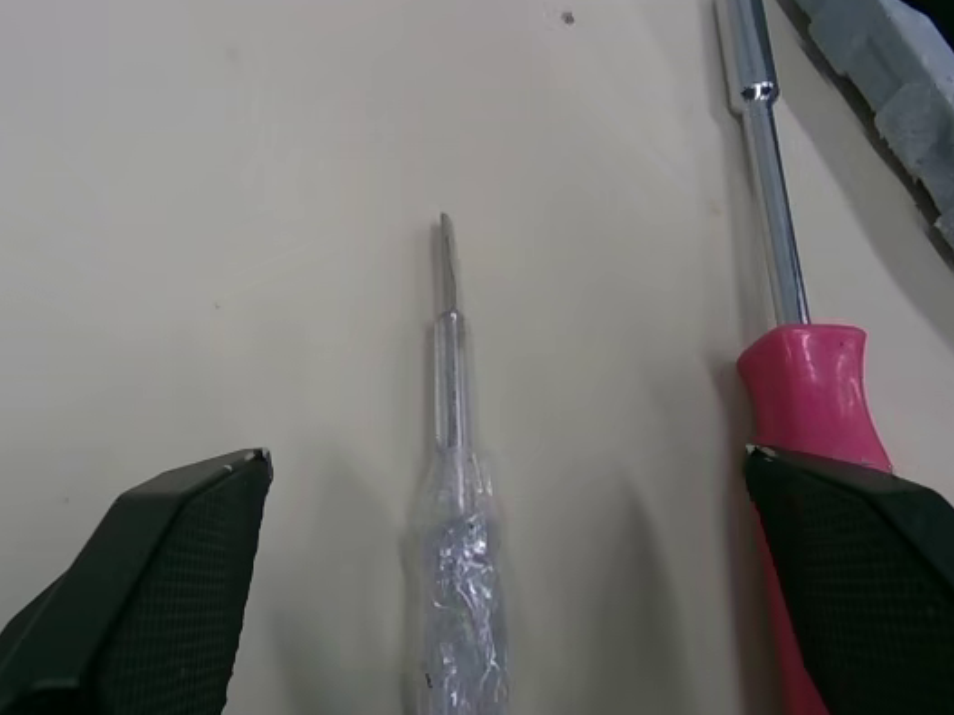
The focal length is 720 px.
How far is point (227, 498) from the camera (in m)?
0.085
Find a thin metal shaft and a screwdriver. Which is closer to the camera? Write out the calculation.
Thin metal shaft: pixel (748, 58), depth ~ 15.1 cm
Screwdriver: pixel (462, 665), depth ~ 11.4 cm
Comparison: 11.4 < 15.1
Answer: screwdriver
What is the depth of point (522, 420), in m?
0.133
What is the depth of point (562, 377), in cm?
13.5
